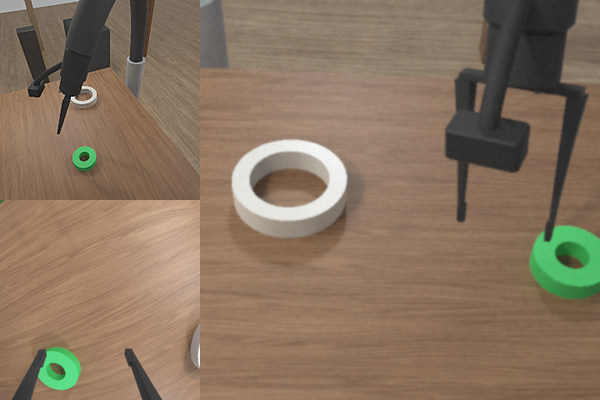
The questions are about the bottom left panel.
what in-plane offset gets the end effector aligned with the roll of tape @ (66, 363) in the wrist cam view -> 2.8 centimeters to the left, then 7.1 centimeters down
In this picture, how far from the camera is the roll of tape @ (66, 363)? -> 18.1 centimeters
